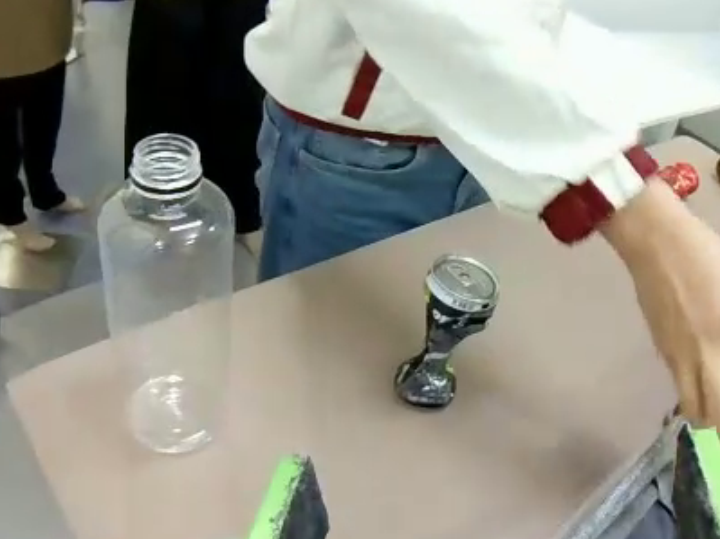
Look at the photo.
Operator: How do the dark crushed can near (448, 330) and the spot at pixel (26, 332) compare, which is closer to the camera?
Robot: dark crushed can near (448, 330)
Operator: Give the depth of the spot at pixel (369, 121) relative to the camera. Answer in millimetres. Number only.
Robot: 694
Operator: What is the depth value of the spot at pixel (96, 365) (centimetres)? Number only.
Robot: 51.7
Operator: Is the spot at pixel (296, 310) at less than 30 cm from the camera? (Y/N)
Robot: N
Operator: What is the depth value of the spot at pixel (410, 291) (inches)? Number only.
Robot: 25.7
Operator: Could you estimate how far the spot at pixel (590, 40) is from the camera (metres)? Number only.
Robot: 1.559
